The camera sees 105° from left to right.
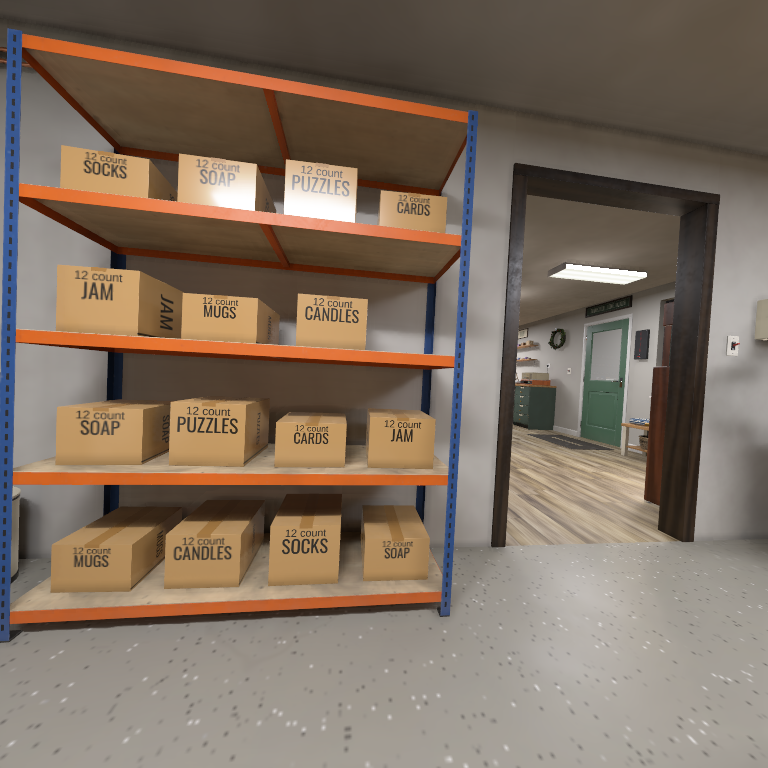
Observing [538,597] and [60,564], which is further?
[538,597]

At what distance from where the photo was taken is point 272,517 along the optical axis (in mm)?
1469

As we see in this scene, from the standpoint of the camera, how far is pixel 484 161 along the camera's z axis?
1557 mm

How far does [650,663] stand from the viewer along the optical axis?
0.976 m

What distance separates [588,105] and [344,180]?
145.0 centimetres

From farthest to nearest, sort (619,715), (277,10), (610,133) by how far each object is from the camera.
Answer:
(610,133)
(277,10)
(619,715)

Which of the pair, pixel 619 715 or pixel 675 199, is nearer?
pixel 619 715

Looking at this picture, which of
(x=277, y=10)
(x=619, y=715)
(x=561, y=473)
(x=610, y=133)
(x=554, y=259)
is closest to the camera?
(x=619, y=715)

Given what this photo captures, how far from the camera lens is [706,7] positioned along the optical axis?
3.645 ft

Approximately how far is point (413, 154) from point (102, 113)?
49.13 inches

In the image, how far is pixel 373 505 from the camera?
57.11 inches

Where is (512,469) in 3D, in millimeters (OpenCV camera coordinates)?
(1356, 902, 3103)

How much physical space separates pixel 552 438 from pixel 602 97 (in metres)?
4.612

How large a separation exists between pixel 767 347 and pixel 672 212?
1.024 meters

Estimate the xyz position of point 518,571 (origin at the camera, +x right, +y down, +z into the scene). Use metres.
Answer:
(0.650, 0.906, 1.421)

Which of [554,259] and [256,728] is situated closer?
[256,728]

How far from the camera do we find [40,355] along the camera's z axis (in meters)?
1.318

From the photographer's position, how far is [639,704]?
847 mm

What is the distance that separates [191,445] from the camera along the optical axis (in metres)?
1.060

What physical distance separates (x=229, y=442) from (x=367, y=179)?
1384mm

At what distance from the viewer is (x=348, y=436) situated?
4.942 ft

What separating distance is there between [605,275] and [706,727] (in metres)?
4.032

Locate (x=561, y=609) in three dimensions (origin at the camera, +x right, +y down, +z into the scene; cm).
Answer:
(72.0, 91.4, 119.3)
